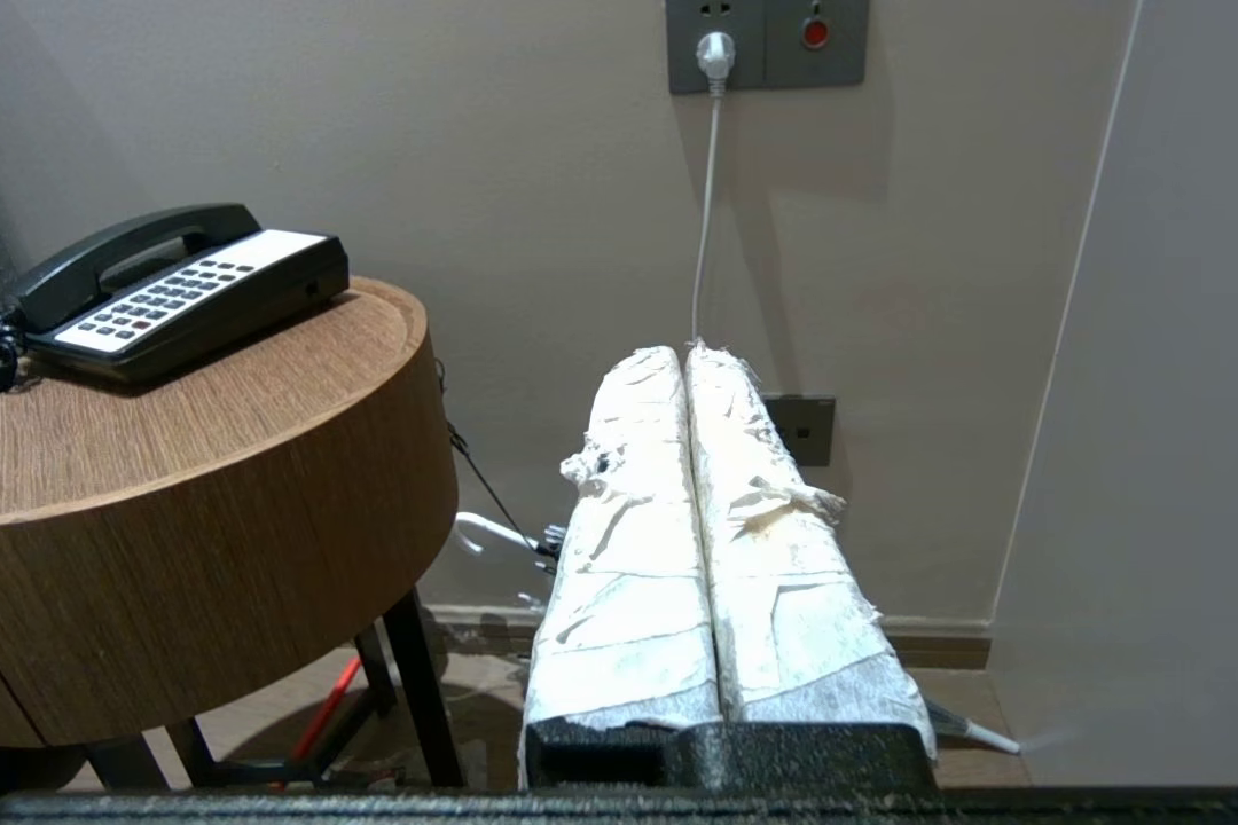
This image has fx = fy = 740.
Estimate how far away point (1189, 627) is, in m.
0.538
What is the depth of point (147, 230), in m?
0.578
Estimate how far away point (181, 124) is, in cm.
72.1
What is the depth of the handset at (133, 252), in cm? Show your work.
Real size ~ 18.5 cm
Opposite edges: (18, 307), (236, 204)
Apparent size = sqrt((236 - 18)**2 + (307 - 204)**2) = 241 px
Depth = focal length * real size / apparent size = 740 * 18.5 / 241 = 56.8 cm
